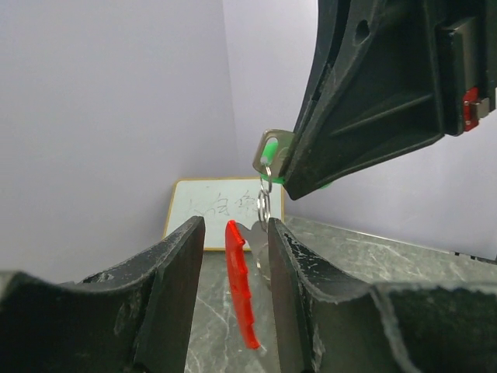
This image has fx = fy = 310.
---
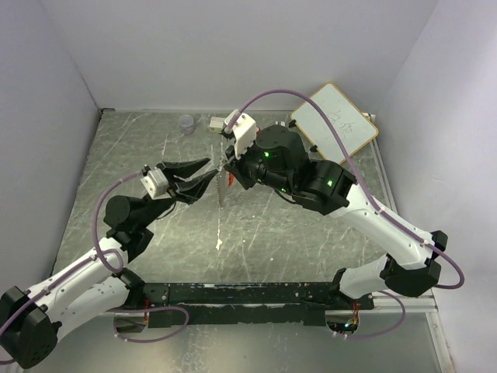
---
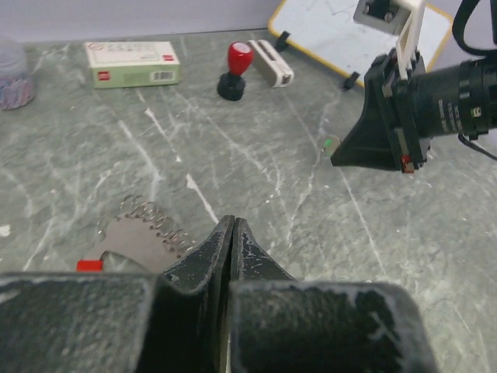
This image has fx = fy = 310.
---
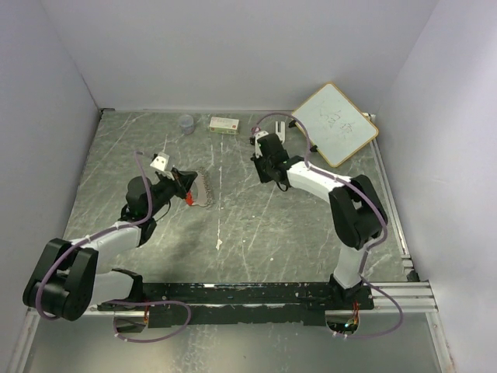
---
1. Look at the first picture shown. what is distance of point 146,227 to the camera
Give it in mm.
781
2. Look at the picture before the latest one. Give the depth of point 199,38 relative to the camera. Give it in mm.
528
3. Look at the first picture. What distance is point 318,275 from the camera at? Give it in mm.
79
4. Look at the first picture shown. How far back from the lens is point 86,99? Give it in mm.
607
